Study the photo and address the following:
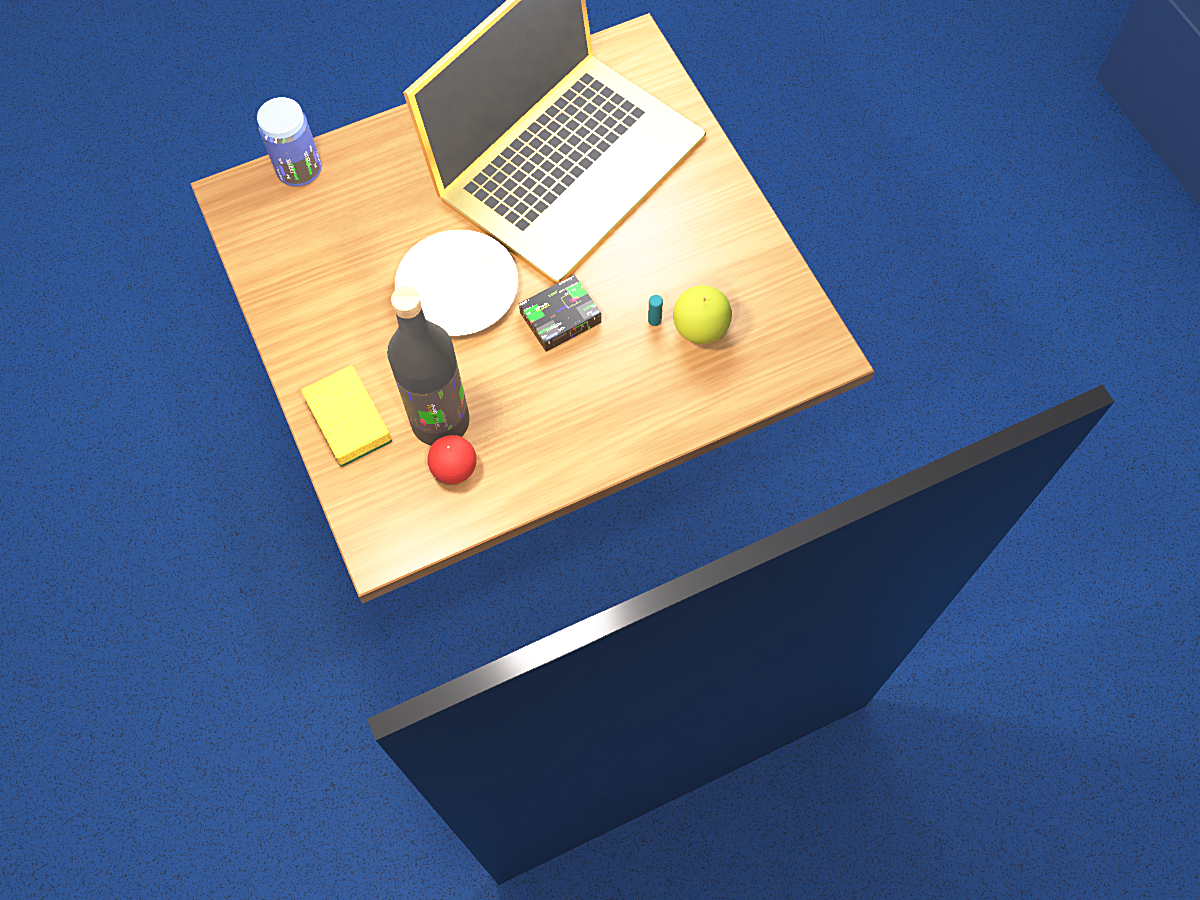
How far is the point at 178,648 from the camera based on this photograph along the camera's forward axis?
94.61 inches

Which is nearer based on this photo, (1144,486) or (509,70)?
(509,70)

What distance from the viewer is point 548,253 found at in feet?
5.64

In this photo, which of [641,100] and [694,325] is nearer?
[694,325]

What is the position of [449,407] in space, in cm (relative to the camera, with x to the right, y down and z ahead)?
(-18.1, -5.1, 153.3)

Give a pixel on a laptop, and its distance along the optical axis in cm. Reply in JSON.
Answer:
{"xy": [543, 135], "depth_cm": 179.7}

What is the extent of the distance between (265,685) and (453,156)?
1141 mm

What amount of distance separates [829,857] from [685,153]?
49.38 inches

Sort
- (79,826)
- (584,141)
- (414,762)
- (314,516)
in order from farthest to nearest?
(314,516) > (79,826) > (584,141) > (414,762)

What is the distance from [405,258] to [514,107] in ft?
0.89

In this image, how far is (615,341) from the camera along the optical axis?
1676 mm

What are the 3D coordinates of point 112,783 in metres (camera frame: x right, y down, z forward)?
(-0.882, 0.604, 2.302)

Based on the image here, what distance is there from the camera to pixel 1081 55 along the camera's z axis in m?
2.96

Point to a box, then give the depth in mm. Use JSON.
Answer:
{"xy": [560, 313], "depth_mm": 1664}

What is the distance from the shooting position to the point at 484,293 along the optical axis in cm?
170.2

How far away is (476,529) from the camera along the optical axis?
1.57 meters

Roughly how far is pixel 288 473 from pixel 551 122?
1059mm

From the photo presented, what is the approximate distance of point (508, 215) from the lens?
5.716ft

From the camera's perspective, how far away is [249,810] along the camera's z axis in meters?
2.28
